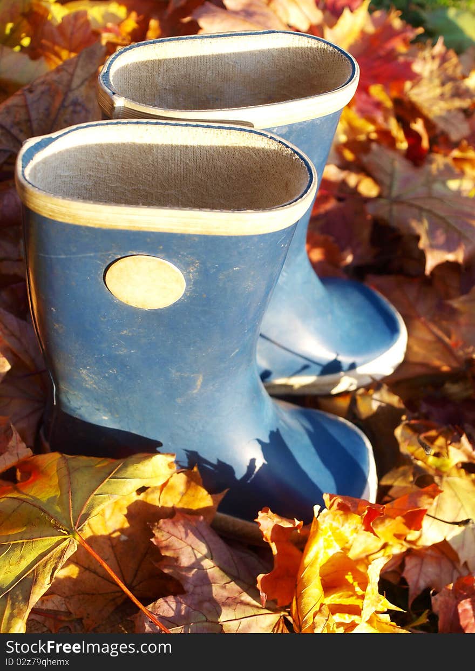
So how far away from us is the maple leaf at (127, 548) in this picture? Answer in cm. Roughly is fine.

41

